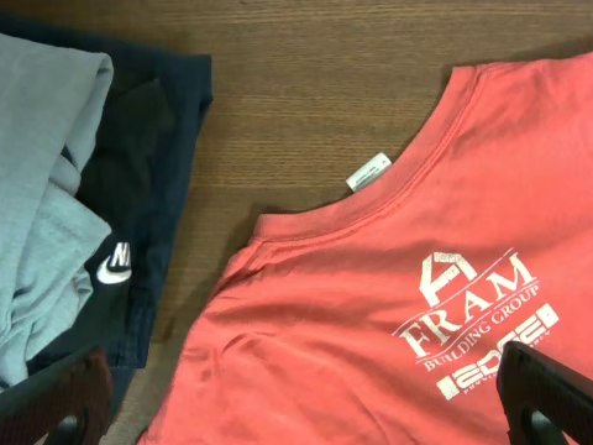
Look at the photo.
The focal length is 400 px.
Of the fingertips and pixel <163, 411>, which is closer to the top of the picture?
The fingertips
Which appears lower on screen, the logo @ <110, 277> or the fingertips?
The fingertips
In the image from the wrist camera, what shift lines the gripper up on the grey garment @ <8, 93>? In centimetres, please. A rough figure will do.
Left: 15 centimetres, up: 4 centimetres
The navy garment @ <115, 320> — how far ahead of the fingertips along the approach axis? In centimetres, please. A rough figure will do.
About 12 centimetres
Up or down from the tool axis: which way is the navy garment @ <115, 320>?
Down
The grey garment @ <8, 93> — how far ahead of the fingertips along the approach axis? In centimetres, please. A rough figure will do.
About 13 centimetres
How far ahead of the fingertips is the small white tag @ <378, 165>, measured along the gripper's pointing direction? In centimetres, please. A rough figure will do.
About 20 centimetres
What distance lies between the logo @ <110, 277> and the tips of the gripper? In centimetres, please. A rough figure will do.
About 18 centimetres
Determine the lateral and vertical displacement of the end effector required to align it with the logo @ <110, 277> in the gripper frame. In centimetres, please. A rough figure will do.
Left: 12 centimetres, down: 6 centimetres
